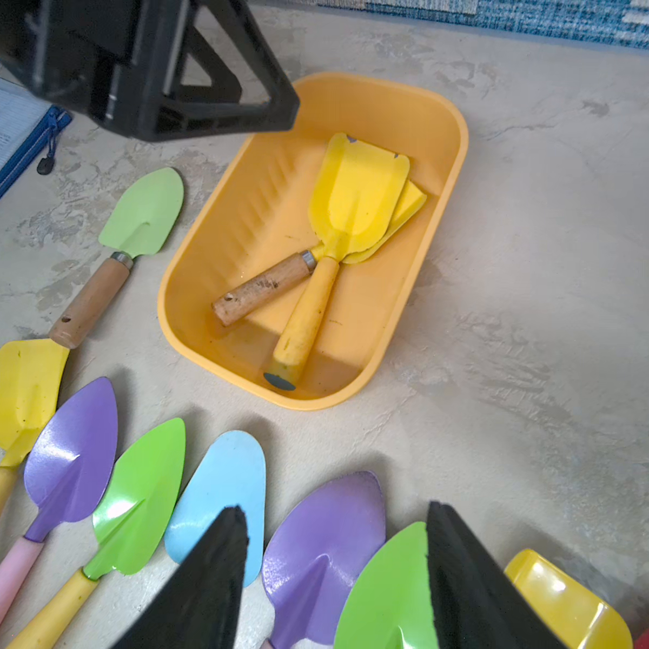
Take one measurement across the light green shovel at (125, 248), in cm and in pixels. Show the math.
Real span: about 19.8 cm
Edge pixels: (68, 348), (171, 168)
Span in the image = sqrt((171 - 68)^2 + (348 - 168)^2) = 207 px
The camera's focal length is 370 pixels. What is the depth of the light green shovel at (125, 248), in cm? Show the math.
Distance from the camera = focal length * real span / span in the image = 370 * 19.8 / 207 = 35.4 cm
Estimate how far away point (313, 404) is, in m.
0.216
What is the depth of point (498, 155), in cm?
33.8
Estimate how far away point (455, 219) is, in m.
0.321
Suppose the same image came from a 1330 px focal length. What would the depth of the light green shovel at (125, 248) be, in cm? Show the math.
Distance from the camera = focal length * real span / span in the image = 1330 * 19.8 / 207 = 127.2 cm
